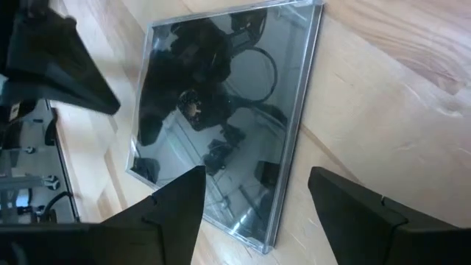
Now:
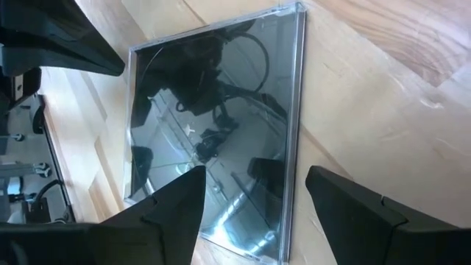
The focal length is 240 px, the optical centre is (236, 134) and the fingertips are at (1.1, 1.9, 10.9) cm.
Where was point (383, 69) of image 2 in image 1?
[396, 78]
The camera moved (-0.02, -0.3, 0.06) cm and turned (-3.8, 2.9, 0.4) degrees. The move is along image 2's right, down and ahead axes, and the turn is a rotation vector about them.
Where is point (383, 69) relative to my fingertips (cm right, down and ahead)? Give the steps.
Match in image 1: (396, 78)
Lens distortion: small
With the camera's turn undone = (396, 78) rotated by (3.8, -2.9, -0.4) degrees = (381, 62)
Shift in y = 62 − 69 = -7 px, too small to triangulate
Estimated depth ≈ 9.5 cm
Right of the camera = (x − centre x) × depth / focal length = (383 − 236) × 9.5 / 240 = 5.8 cm
Down from the camera = (y − centre y) × depth / focal length = (69 − 134) × 9.5 / 240 = -2.6 cm
Offset = (right, down, depth) − fingertips = (5.8, -2.6, 9.5) − (1.1, 1.9, 10.9) = (4.7, -4.5, -1.4) cm
Between the fingers? no
